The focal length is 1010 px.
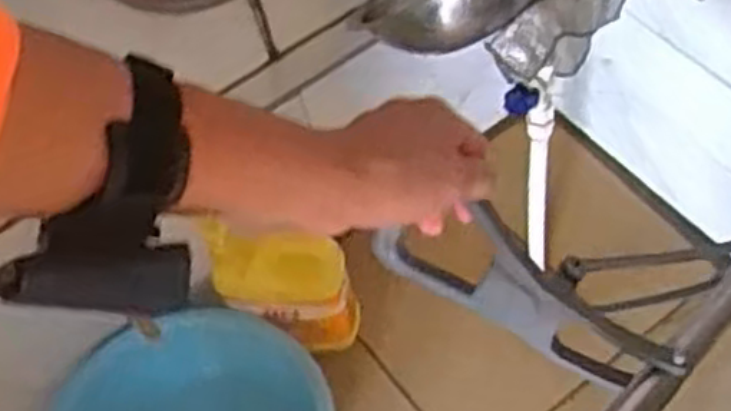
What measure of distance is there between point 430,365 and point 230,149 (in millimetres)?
1035

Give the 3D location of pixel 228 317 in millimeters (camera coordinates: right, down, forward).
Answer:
(-163, 135, 1246)

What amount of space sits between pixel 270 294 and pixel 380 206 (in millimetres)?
711

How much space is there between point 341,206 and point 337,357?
85.8 cm

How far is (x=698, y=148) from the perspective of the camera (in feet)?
3.91

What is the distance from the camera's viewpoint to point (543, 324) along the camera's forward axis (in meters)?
0.54

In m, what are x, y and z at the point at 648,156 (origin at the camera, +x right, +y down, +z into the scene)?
(0.373, -0.064, 1.299)

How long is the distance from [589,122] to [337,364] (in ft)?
1.53

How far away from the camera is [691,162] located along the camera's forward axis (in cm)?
122.2

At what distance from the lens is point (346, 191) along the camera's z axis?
0.47m

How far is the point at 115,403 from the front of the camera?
1263 mm

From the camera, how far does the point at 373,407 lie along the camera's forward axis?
4.094ft

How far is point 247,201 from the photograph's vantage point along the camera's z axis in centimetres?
45.5

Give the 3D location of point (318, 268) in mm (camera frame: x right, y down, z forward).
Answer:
(-50, 70, 1139)

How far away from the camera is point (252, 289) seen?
1.18 m

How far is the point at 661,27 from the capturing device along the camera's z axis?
44.05 inches
